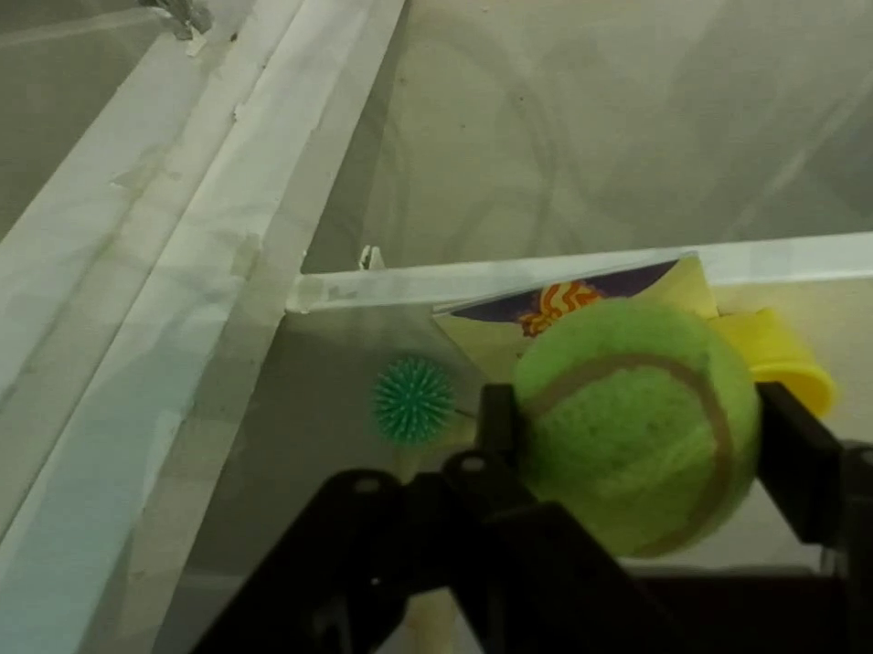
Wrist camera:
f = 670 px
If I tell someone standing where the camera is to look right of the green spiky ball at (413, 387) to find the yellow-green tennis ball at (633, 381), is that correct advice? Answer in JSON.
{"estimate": "yes"}
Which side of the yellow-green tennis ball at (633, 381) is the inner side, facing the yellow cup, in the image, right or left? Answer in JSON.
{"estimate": "right"}
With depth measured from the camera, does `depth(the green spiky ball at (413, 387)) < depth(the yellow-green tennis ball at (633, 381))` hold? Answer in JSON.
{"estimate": "no"}
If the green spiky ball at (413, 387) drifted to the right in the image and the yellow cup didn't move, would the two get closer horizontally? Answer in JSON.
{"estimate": "yes"}
